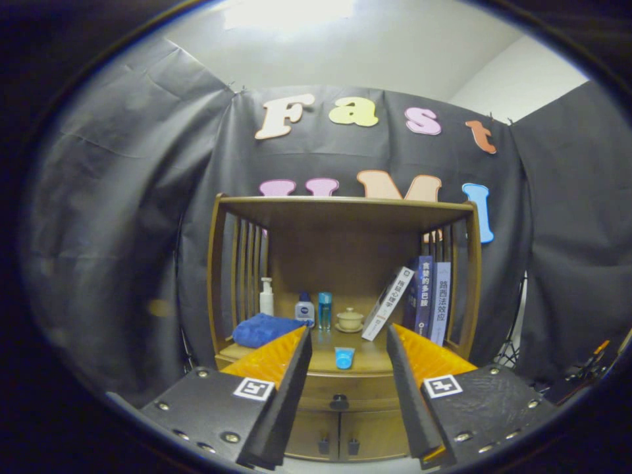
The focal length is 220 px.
- Depth of the surface at (390, 128) from the viewer, in cm? Just the number.
= 88.8
- From the camera's viewpoint, is the surface at (255, 188) closer in than the surface at (386, 391)? Answer yes or no.
= no
- what depth is the surface at (447, 385) at
Answer in cm. Just the number.
= 4.8
- Let me check the distance from the surface at (390, 128) to the surface at (311, 187). Answer in cm. Just the number.
= 53.5
- Depth check: is the surface at (232, 275) in front of the surface at (510, 309) from the camera's point of view? Answer yes or no.
= yes
